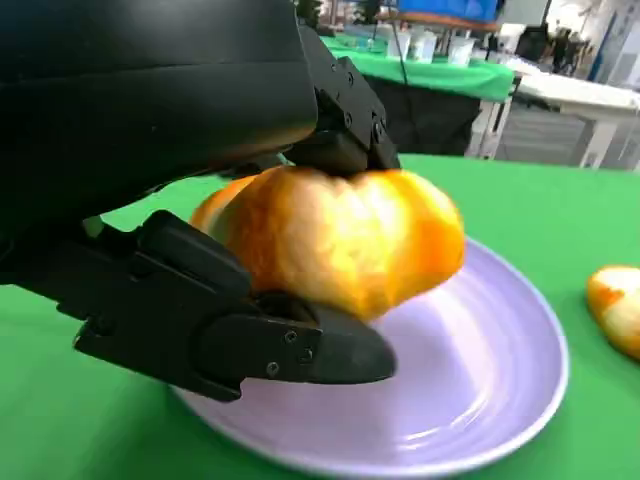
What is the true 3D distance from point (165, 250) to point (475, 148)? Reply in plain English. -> A straight line from point (165, 250) to point (475, 148) would be 101.9cm long.
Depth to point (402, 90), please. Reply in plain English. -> The picture puts point (402, 90) at a depth of 89.9cm.
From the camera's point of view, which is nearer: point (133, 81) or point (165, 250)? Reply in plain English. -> Depth-wise, of point (133, 81) and point (165, 250), the nearer is point (133, 81).
